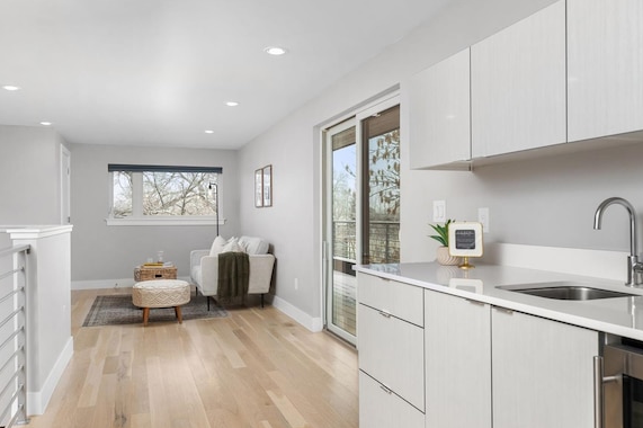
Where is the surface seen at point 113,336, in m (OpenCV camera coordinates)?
(-1.96, 1.15, 4.83)

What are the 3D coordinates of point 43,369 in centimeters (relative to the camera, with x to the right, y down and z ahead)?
(-170, 96, 314)

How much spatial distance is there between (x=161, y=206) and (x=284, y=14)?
6.17 metres

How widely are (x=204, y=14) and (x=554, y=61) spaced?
2016 millimetres

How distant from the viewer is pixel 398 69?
11.3ft

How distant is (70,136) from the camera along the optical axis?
24.0ft

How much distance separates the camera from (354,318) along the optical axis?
14.5 feet

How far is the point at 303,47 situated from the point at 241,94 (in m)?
1.43

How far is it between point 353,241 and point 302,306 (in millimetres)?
1288

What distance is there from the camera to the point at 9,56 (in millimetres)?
3762

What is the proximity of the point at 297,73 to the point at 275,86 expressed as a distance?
44 cm

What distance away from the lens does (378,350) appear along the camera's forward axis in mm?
2271

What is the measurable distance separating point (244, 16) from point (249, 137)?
4.56m

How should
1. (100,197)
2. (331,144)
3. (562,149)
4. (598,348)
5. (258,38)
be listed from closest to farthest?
1. (598,348)
2. (562,149)
3. (258,38)
4. (331,144)
5. (100,197)

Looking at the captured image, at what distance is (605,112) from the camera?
156 cm

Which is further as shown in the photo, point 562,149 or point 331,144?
point 331,144

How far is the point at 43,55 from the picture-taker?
3.73 meters

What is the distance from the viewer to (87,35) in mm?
3328

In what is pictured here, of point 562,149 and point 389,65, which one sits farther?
point 389,65

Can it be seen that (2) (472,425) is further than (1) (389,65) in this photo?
No

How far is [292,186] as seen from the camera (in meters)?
5.71

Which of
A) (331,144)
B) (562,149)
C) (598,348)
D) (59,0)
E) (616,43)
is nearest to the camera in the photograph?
(598,348)

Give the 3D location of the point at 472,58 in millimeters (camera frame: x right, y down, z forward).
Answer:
(628, -648, 2149)
